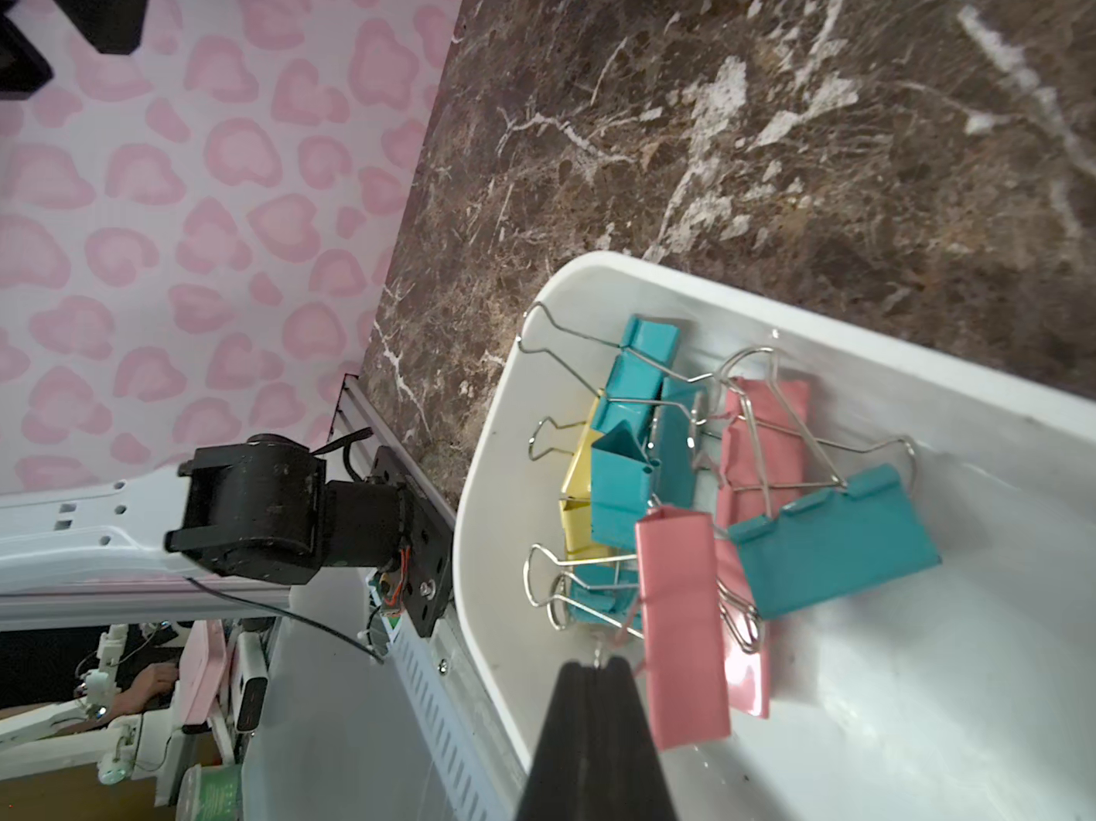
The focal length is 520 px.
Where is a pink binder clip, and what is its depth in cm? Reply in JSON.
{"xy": [685, 631], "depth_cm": 13.2}
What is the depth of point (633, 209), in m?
0.293
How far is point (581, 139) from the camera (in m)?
0.350
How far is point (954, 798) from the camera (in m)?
0.138
